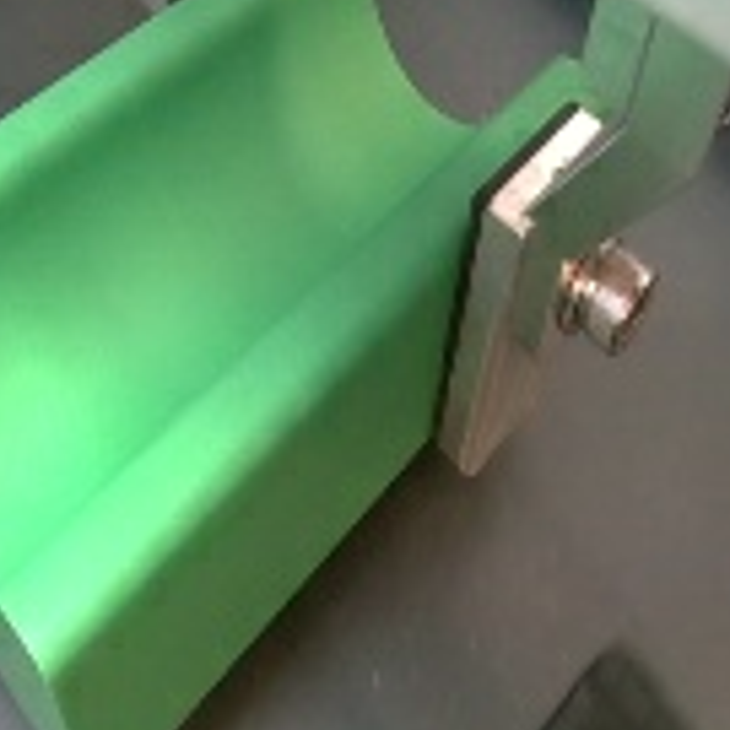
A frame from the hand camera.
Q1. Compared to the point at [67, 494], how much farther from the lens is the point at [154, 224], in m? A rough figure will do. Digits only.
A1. 0.02

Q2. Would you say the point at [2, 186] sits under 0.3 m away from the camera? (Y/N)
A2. Y.

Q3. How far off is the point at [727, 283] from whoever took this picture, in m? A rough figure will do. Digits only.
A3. 0.18

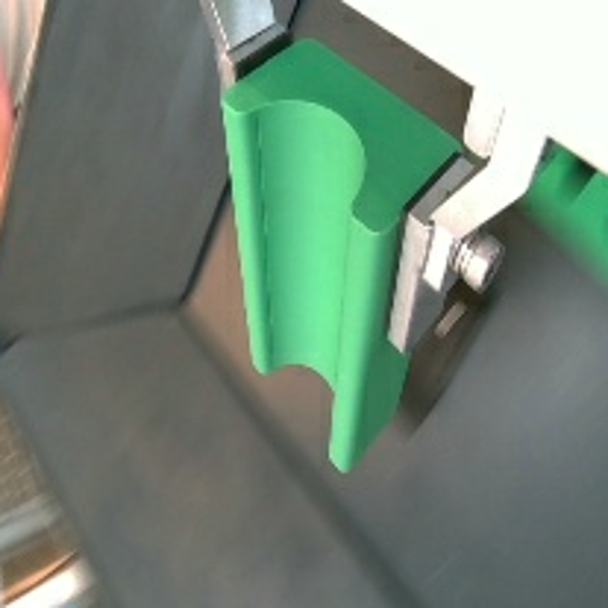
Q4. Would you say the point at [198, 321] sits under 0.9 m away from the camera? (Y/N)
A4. Y.

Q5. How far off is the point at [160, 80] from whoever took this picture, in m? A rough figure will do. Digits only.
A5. 0.48

